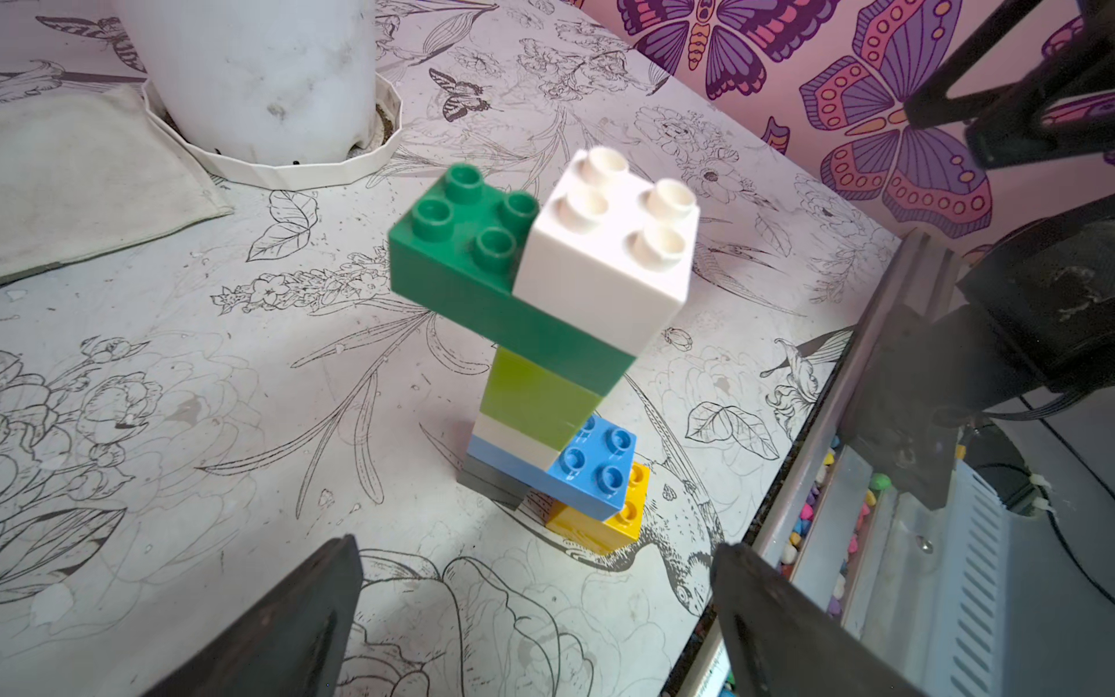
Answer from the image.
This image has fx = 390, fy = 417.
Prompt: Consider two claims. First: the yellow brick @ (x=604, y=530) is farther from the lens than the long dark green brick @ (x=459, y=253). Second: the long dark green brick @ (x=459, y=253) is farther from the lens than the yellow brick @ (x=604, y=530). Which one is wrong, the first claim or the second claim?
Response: The second claim.

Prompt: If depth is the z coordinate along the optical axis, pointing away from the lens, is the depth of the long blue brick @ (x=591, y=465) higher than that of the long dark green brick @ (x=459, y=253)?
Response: Yes.

